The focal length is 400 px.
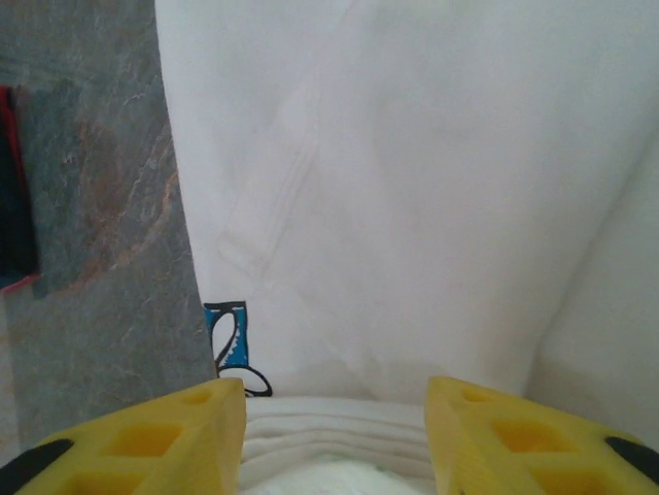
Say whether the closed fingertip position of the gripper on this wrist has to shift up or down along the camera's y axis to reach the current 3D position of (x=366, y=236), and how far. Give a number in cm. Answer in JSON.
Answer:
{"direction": "up", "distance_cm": 3.8}

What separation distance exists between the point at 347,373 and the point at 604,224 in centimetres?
8.8

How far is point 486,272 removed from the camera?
0.381 ft

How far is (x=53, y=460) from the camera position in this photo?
2.33 inches

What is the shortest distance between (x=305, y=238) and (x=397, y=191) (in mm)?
37

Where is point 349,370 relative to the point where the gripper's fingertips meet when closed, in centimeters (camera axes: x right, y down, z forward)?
(0.5, 0.8, 4.3)

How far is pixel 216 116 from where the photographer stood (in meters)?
0.16

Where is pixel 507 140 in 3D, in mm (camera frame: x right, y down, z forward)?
(48, -28, 110)

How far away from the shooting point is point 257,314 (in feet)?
0.51

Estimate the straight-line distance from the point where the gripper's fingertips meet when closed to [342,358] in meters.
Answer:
0.04

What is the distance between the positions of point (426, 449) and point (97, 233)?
0.30 m

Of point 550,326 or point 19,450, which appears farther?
point 19,450

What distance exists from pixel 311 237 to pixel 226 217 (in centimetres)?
3.9

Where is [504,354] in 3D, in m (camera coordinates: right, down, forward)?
(0.049, 0.032, 0.116)

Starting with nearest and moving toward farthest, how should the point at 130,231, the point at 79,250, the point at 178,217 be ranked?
the point at 178,217, the point at 130,231, the point at 79,250

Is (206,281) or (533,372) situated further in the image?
(206,281)

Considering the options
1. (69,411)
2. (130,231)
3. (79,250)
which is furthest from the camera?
(69,411)

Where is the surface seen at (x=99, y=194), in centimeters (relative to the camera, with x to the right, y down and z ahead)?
(-18.1, -3.8, 30.8)

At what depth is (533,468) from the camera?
0.06m

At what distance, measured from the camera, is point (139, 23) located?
252 mm

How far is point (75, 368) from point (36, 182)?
19.2 centimetres

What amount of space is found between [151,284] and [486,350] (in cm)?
21.9

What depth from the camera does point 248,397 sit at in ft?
0.51

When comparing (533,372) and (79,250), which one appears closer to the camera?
(533,372)

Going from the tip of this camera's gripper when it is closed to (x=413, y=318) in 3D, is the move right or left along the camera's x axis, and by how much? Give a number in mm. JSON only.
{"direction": "right", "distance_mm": 24}

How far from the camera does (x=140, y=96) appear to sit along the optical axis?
0.839 ft

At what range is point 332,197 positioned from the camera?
5.37 inches
